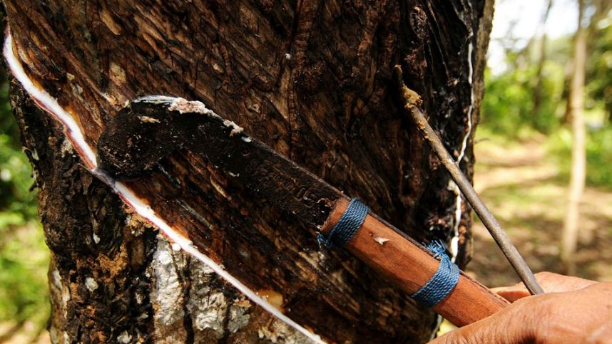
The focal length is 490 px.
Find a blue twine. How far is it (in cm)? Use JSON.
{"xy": [439, 279], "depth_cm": 25.7}
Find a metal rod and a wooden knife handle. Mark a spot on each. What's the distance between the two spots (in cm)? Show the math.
Metal rod: at (478, 203), depth ≈ 26.7 cm
Wooden knife handle: at (414, 268), depth ≈ 25.6 cm
Offset in the image plane ≈ 5.0 cm
Depth offset = 26.7 − 25.6 = 1.1 cm
Straight-line distance = √(offset in the image plane² + depth offset²) = √(5.0² + 1.1²) = 5.1 cm
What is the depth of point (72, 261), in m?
0.273
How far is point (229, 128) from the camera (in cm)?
23.8
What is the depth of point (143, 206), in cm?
25.8
